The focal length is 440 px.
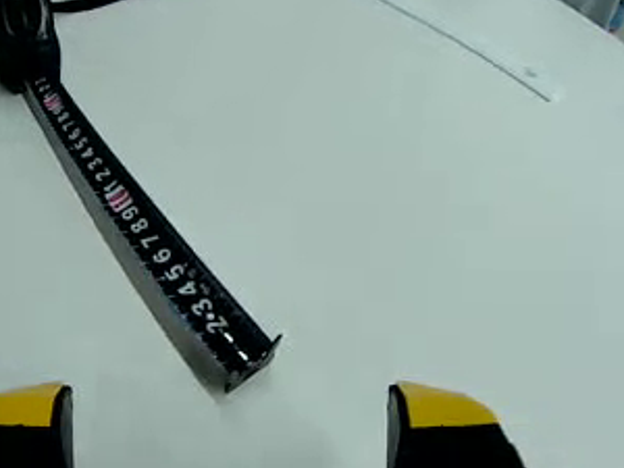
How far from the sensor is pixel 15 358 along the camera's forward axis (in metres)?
0.142

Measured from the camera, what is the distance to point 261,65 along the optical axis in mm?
307

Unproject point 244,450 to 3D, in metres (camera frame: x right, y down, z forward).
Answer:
(-0.022, 0.081, 0.148)

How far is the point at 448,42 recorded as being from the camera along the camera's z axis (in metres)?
0.415

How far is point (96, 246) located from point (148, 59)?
0.169 meters

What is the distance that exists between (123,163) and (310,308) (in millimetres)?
125

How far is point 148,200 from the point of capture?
0.190 meters

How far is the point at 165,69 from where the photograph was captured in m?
0.281

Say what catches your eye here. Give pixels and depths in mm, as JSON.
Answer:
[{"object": "blade", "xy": [134, 229], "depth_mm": 185}]

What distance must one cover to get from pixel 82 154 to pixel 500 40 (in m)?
0.474

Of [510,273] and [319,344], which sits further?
[510,273]

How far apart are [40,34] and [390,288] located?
257 millimetres

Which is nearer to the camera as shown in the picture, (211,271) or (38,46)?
(211,271)

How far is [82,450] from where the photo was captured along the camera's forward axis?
130mm

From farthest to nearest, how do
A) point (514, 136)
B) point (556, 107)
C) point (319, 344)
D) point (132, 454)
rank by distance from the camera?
point (556, 107), point (514, 136), point (319, 344), point (132, 454)

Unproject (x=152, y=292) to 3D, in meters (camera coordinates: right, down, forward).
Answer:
(-0.067, 0.026, 0.178)

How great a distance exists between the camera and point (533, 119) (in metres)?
0.352

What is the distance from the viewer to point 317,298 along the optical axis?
19.6 cm
